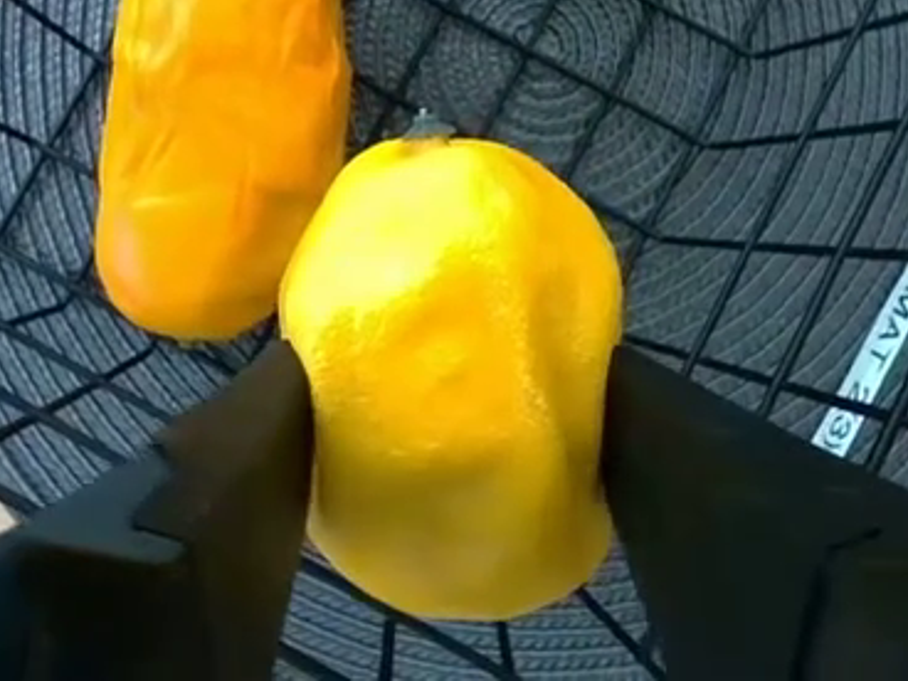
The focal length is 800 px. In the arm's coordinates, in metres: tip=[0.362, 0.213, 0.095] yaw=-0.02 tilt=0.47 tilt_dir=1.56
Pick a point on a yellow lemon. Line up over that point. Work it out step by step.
Yellow lemon: pixel (452, 410)
Spot straight below the gripper: (469, 384)
Gap right in the picture: about -0.003 m
Gap up in the picture: about -0.003 m
Picture right, in the arm's axes = (cos(yaw), sin(yaw)) = (cos(-0.02), sin(-0.02)) = (1.000, -0.020)
Picture up, in the arm's axes = (-sin(yaw), cos(yaw)) = (0.020, 1.000)
Move = gap right * picture right + gap up * picture up = -0.003 * (1.000, -0.020) + (-0.003) * (0.020, 1.000) = (-0.003, -0.003) m
Target = tip + move = (0.362, 0.213) + (-0.003, -0.003) = (0.359, 0.210) m
Length of the move = sqrt((-0.003)^2 + (-0.003)^2) = 0.004 m
Lined up before the move (within 0.02 m)? 0.004 < 0.02, so yes
